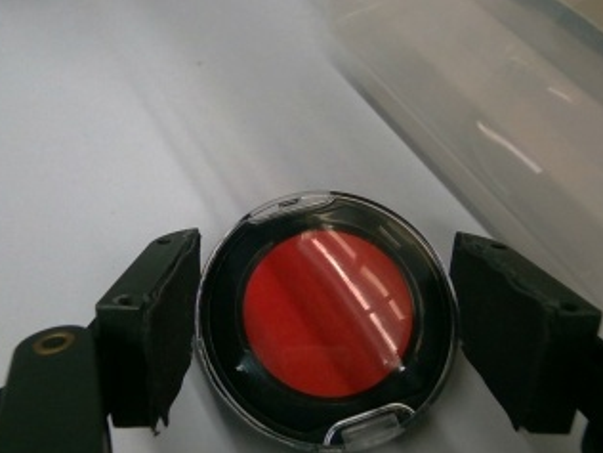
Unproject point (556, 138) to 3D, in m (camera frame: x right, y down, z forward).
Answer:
(0.083, -0.029, 0.138)

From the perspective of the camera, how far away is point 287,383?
3.12 inches

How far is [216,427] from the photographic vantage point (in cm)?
9.5

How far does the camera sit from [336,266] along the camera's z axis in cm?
8.7

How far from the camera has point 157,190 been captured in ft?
0.41

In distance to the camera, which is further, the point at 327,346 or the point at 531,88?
the point at 531,88

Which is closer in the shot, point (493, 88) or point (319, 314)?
point (319, 314)

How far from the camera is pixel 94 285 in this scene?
11.1 centimetres

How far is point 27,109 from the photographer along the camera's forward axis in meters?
0.14

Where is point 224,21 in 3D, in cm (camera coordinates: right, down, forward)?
(-2.9, -7.7, 15.5)

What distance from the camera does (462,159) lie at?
0.436 ft

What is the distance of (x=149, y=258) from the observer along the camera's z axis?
0.08 meters

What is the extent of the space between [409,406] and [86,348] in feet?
0.19

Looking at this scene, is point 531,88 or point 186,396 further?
point 531,88

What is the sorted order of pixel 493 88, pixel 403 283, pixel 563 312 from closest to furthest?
1. pixel 563 312
2. pixel 403 283
3. pixel 493 88

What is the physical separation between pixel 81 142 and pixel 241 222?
7.5 centimetres

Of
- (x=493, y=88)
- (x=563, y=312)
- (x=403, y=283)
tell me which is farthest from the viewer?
(x=493, y=88)

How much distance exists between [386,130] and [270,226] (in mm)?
66

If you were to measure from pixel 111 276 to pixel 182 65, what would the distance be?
0.08m

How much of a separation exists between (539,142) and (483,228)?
39mm

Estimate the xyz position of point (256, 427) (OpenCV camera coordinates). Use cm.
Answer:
(-0.9, 3.8, 7.8)

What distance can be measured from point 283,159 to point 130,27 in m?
0.08

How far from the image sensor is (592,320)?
0.06 meters
